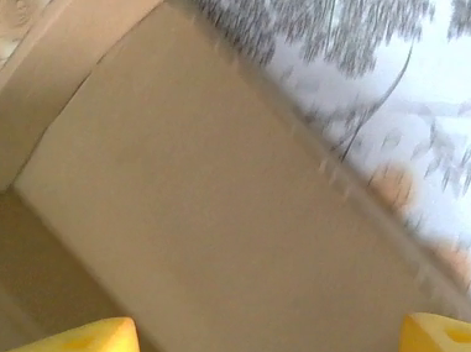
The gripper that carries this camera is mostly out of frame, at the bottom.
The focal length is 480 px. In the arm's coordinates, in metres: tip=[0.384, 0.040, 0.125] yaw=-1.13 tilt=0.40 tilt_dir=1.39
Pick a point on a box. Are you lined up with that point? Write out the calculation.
Box: at (129, 155)
Spot straight below the gripper: (354, 188)
Offset right in the image ~ -0.104 m
Offset up in the image ~ 0.009 m
Image right, in the arm's axes = (cos(yaw), sin(yaw)) = (cos(-1.13), sin(-1.13)) = (0.427, -0.904)
Image up, in the arm's axes = (-sin(yaw), cos(yaw)) = (0.904, 0.427)
Move = offset right * image right + offset up * image up = -0.104 * (0.427, -0.904) + 0.009 * (0.904, 0.427) = (-0.036, 0.098) m
Target = tip + move = (0.384, 0.040) + (-0.036, 0.098) = (0.348, 0.138) m
Distance to move = sqrt((-0.036)**2 + 0.098**2) = 0.104 m
Lined up (within 0.02 m)? 0.104 >= 0.02, so no
